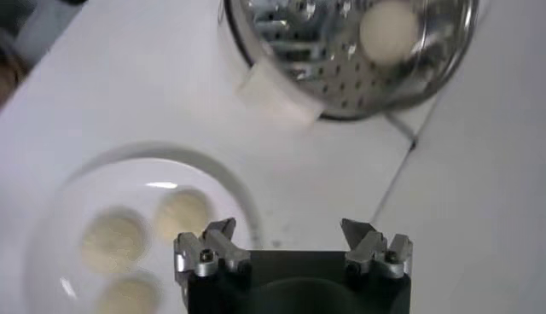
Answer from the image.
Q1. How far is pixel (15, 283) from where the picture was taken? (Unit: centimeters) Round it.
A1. Around 35cm.

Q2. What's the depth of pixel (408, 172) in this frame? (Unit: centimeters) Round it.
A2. Around 49cm.

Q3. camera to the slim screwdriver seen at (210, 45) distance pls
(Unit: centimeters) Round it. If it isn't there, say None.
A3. None

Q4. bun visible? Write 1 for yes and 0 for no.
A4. 1

